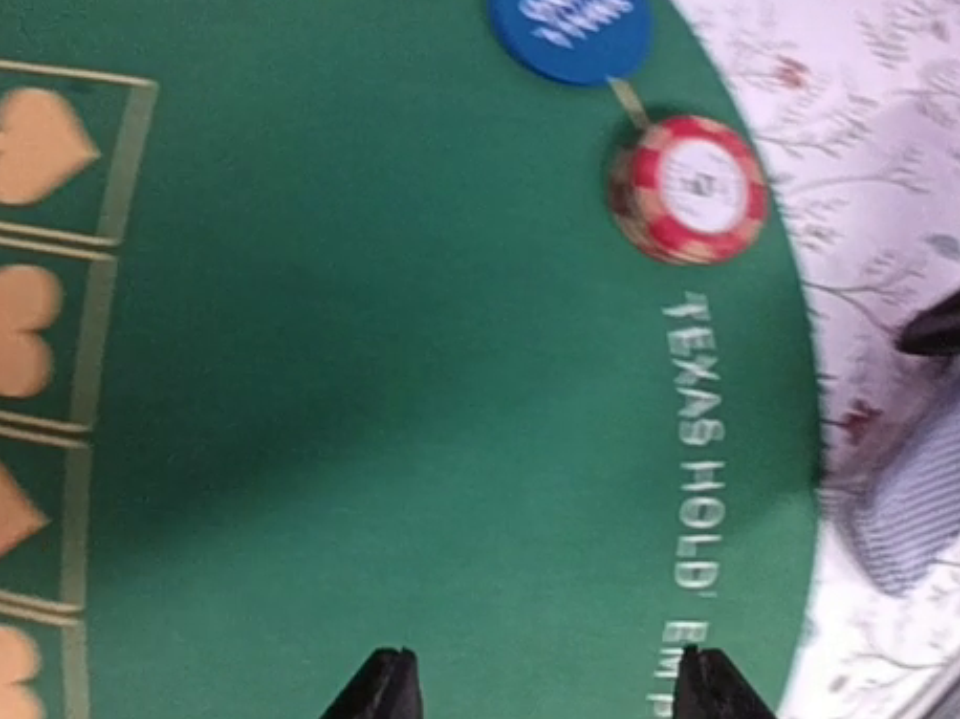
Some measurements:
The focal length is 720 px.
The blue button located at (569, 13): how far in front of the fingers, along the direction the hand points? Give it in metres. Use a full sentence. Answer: To be level with the blue button located at (569, 13), the gripper must still advance 0.147 m.
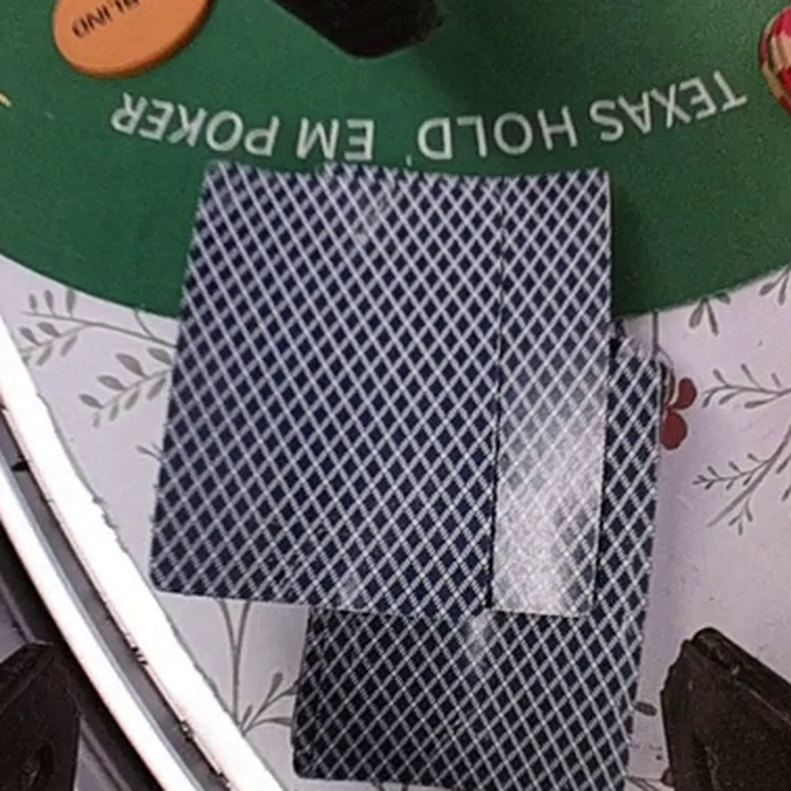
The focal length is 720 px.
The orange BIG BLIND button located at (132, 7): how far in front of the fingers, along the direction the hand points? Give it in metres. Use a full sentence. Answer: To be level with the orange BIG BLIND button located at (132, 7), the gripper must still advance 0.138 m.
